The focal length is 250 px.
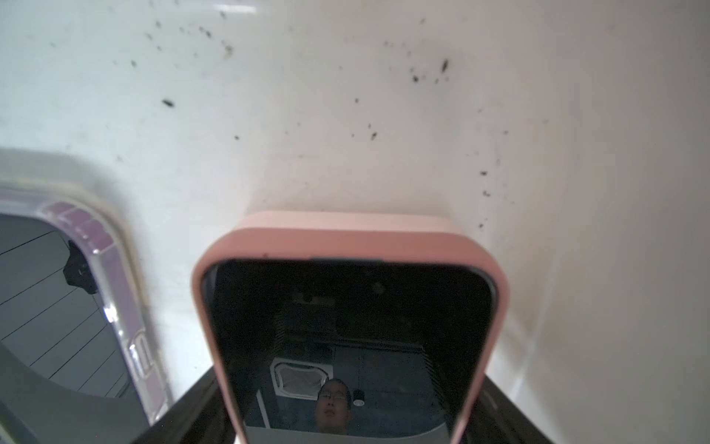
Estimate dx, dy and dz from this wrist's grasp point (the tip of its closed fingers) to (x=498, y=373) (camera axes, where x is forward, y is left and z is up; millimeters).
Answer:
(9, -63, -9)

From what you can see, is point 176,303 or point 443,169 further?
point 176,303

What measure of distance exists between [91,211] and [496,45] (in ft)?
0.401

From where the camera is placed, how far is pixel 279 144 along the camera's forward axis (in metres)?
0.069

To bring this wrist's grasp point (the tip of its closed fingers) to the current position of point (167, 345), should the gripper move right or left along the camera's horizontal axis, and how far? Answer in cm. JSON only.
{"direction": "left", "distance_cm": 7.4}

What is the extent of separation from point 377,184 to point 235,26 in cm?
5.1

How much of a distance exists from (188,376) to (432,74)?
14.0cm

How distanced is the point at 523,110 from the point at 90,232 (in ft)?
0.415

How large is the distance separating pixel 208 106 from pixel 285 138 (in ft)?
0.070

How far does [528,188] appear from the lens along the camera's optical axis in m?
0.072

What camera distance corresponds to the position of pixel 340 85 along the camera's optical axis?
0.210ft

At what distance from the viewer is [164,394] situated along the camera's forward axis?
0.365 feet

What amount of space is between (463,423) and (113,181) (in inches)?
4.60

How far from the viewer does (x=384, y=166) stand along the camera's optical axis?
0.234 feet

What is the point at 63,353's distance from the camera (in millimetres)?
92

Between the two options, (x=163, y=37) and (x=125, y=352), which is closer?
(x=163, y=37)

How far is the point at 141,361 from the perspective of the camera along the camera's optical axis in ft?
0.321

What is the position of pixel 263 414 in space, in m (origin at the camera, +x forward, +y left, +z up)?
(0.073, 0.024, -0.052)

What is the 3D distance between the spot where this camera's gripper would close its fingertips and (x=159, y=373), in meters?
0.083

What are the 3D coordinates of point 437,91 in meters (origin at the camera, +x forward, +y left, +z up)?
(0.064, -0.024, 0.031)

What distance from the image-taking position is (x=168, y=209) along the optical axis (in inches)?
3.04

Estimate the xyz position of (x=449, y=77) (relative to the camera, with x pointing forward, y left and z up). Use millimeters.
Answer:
(63, -26, 34)

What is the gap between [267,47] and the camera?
0.061 metres
